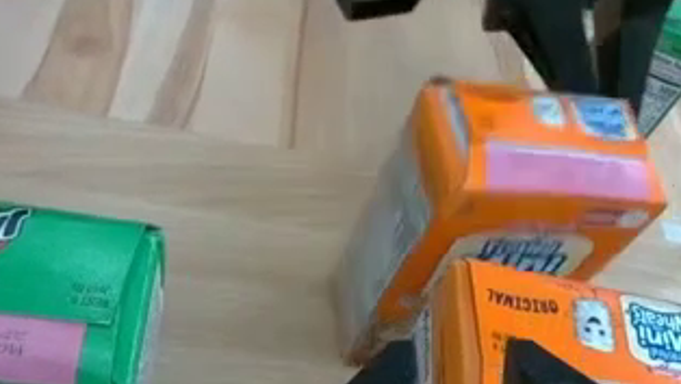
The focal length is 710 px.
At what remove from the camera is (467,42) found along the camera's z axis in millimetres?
525

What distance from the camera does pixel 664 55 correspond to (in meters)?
0.381

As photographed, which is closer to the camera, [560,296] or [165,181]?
[560,296]

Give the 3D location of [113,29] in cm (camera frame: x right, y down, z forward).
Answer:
(-13.0, -9.3, 43.9)

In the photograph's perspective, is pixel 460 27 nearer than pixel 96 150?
No

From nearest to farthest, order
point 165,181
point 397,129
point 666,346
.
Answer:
point 666,346 → point 165,181 → point 397,129

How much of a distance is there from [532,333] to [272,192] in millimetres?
191

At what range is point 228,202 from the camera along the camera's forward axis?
32.2 centimetres

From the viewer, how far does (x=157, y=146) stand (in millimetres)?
333

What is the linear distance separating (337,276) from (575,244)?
4.70 inches

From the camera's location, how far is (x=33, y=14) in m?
0.432

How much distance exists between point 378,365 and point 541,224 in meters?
0.119

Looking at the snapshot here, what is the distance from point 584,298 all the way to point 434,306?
0.037m

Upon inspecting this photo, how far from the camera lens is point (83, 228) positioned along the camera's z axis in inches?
5.86

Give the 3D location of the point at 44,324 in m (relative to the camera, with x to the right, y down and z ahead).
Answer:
(-0.053, 0.024, 0.132)

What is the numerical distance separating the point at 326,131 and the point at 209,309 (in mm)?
171

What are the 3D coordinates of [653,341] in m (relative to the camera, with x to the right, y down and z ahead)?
(0.076, 0.036, 0.165)

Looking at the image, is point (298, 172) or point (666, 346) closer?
point (666, 346)

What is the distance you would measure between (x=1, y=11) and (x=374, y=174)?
0.770ft

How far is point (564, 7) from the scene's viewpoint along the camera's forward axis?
24.1cm

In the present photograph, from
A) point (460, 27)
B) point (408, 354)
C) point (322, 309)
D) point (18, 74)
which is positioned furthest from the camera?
point (460, 27)

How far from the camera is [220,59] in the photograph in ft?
1.462

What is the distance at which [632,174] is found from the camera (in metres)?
0.203
